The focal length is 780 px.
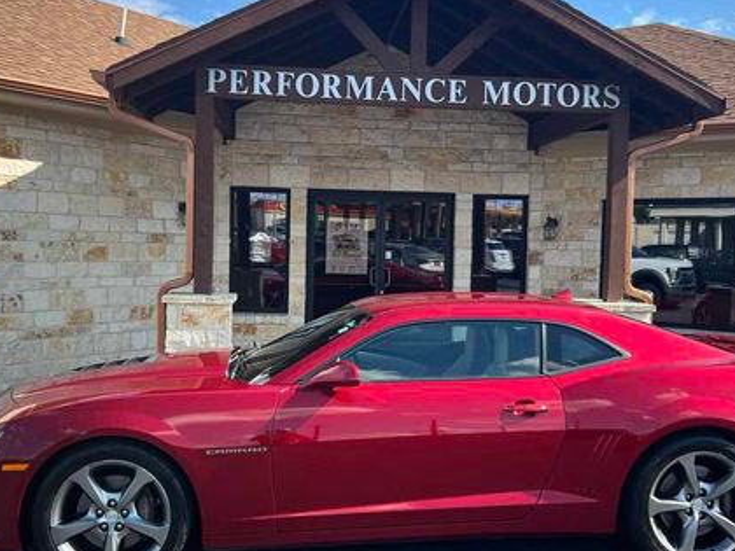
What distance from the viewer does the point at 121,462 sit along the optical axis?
369cm

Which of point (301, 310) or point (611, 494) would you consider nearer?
point (611, 494)

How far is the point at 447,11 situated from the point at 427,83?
60.4 inches

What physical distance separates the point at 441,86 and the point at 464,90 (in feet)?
0.68

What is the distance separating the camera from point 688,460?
395cm

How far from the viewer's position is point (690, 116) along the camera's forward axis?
766cm

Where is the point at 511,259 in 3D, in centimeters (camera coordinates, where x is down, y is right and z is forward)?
(-21, 192, 1036)

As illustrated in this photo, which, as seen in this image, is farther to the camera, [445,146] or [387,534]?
[445,146]

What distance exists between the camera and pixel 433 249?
33.4ft

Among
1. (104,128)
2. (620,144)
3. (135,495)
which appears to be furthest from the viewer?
(104,128)

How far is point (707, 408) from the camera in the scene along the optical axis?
3.93 meters

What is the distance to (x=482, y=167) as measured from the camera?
10154 mm

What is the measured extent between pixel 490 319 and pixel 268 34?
13.2 ft

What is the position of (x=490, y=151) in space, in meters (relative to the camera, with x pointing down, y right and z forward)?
(-1.62, 1.61, 10.15)

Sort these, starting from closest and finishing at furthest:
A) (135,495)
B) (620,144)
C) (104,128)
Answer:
(135,495)
(620,144)
(104,128)

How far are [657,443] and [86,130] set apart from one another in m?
7.33

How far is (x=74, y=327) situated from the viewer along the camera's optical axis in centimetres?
897

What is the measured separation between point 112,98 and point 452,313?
4343mm

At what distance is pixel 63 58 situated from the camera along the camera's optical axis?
30.4ft

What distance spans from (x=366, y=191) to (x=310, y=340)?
5989 mm

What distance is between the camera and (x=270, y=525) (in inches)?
147

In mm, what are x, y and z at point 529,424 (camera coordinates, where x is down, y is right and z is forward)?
(737, 802, 3857)

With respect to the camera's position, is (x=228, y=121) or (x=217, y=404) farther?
(x=228, y=121)
